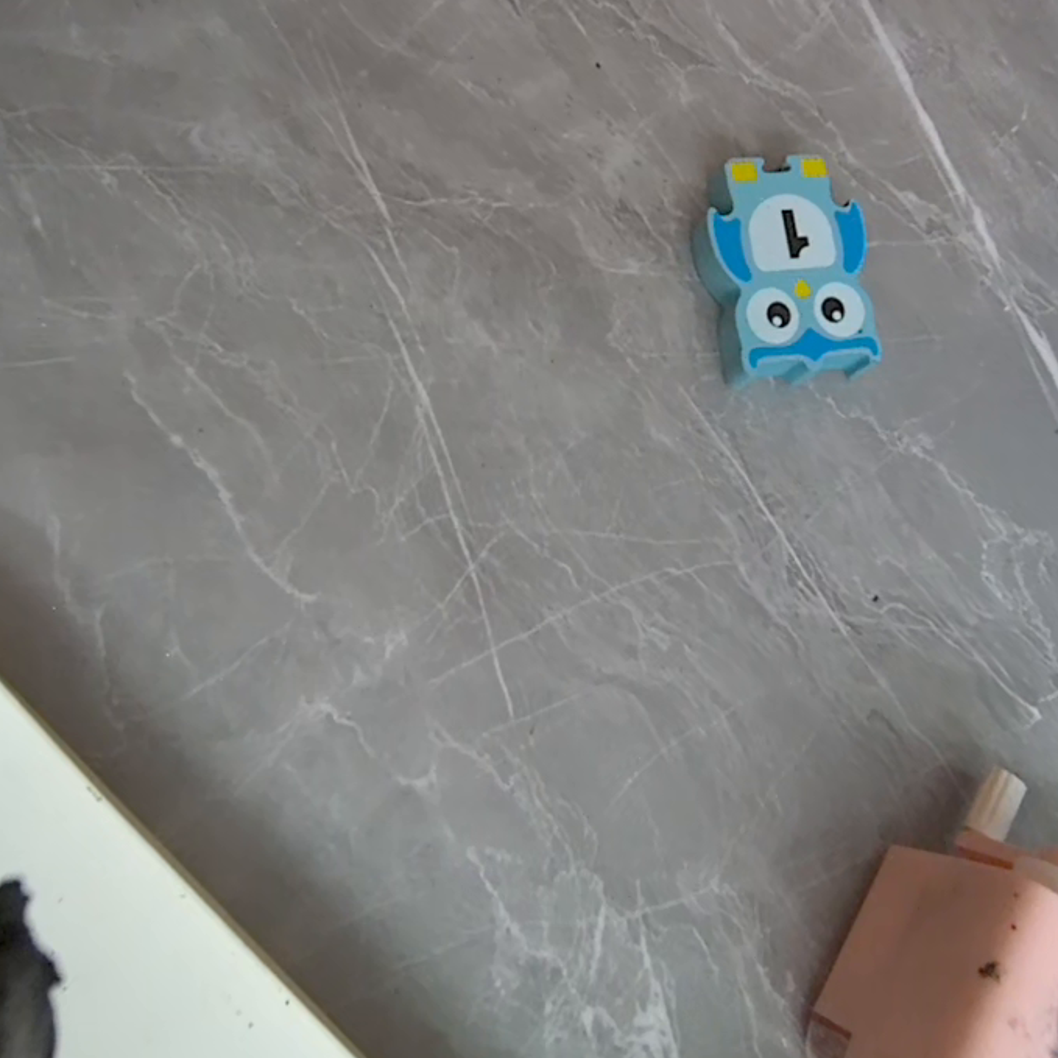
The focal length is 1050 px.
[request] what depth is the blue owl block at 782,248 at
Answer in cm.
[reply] That's 34.0 cm.
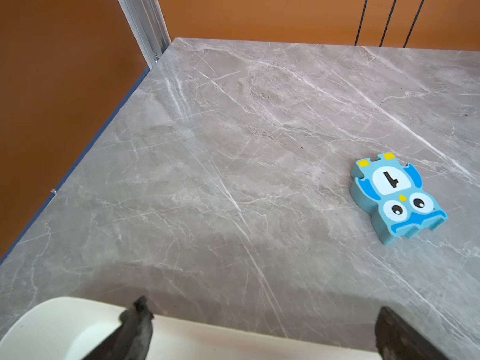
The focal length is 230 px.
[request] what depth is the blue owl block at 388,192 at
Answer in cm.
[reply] That's 18.7 cm.
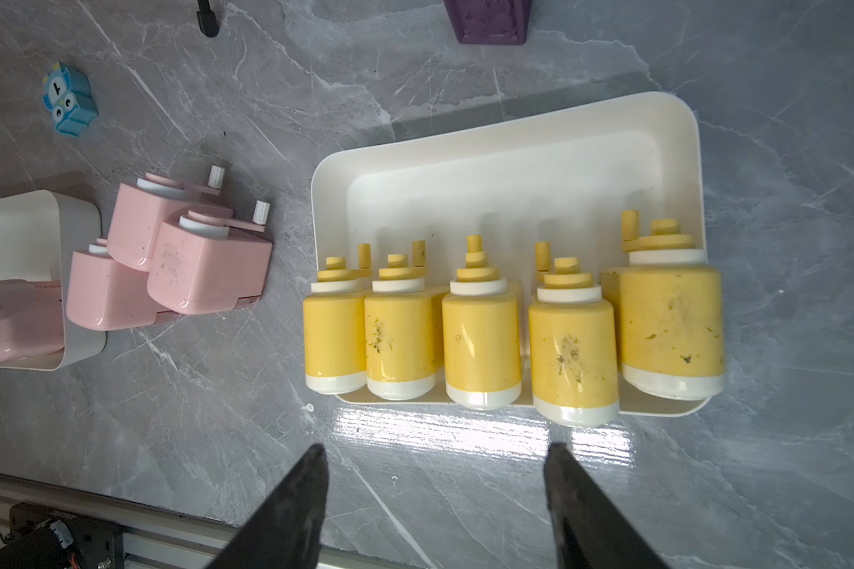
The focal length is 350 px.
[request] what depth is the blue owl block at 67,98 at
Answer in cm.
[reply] That's 40.5 cm.
